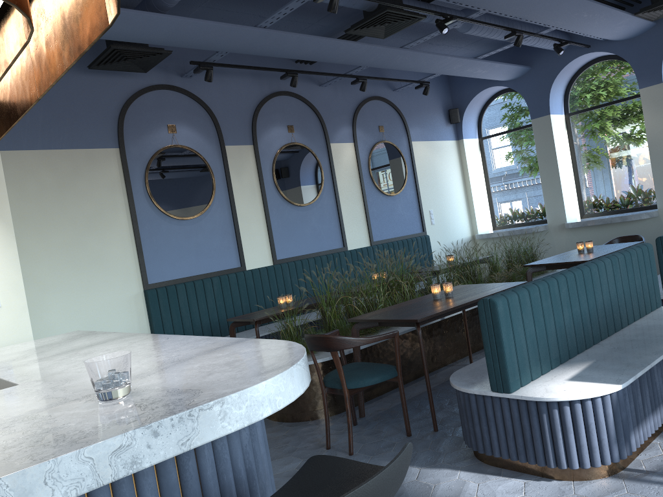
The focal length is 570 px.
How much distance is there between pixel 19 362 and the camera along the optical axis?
235 centimetres

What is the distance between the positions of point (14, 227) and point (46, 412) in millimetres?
4614

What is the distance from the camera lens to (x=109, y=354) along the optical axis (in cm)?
146

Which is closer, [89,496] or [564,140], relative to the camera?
[89,496]

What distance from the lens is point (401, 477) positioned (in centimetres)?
116

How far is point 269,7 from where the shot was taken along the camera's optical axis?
611 cm

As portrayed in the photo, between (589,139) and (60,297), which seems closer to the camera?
(60,297)

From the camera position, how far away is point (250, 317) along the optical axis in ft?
18.0

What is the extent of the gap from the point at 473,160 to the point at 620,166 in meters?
2.41

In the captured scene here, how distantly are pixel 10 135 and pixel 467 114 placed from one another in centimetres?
724

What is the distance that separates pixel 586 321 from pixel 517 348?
2.64 feet

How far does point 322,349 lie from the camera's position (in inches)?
145

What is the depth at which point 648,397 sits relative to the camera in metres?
3.06

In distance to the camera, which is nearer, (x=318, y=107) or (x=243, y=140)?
(x=243, y=140)

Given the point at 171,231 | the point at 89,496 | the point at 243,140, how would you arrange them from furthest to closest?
the point at 243,140
the point at 171,231
the point at 89,496

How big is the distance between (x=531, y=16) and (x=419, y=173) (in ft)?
11.2

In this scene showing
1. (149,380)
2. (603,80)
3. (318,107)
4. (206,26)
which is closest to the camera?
(149,380)

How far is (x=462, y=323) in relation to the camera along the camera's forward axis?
223 inches

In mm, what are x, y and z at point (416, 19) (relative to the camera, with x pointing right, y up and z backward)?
(874, 2356, -5893)

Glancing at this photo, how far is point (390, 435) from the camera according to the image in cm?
390

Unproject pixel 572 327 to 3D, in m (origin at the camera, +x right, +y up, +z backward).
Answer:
(1.43, -0.47, -3.42)

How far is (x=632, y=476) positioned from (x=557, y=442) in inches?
15.5

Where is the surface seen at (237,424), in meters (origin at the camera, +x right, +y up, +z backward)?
(-0.20, -0.38, -1.25)
